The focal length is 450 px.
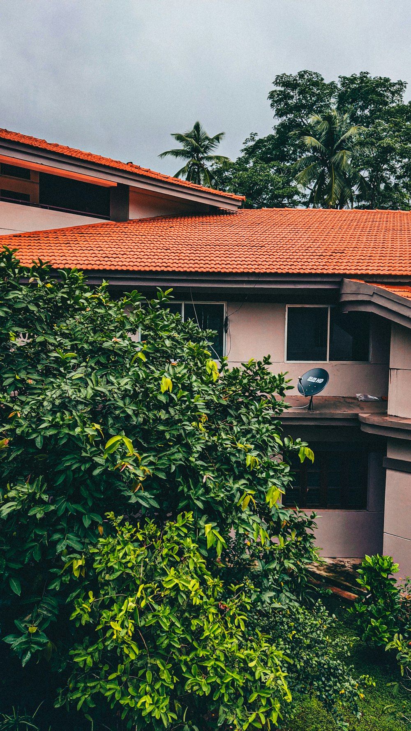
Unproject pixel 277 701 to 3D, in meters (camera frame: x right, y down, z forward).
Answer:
(0.63, 2.94, 3.92)

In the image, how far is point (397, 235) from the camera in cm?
1313

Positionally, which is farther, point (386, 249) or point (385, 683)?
point (386, 249)

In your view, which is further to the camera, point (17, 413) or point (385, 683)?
point (385, 683)

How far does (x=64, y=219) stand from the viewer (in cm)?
1316

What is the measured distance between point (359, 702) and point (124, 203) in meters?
13.4

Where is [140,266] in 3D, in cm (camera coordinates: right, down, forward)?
(-148, -226, 1020)

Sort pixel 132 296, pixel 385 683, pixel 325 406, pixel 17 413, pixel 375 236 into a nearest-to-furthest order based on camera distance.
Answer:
pixel 17 413 < pixel 132 296 < pixel 385 683 < pixel 325 406 < pixel 375 236

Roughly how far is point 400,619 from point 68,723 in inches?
212

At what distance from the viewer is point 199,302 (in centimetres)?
1090

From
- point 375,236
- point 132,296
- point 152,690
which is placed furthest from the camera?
point 375,236

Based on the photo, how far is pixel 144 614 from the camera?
13.6 feet

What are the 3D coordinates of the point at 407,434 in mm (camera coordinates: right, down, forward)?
(3779, 1285, 8352)

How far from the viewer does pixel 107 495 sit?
4.53m

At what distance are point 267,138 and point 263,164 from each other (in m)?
5.54

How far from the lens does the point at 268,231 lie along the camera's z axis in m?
13.3

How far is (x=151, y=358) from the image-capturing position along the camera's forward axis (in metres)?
5.42

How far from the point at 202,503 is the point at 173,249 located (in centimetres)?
801

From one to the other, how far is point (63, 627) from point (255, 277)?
302 inches

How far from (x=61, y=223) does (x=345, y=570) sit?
1188cm

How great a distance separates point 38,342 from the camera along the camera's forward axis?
195 inches

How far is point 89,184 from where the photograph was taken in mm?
13562

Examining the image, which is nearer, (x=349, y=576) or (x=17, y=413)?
(x=17, y=413)
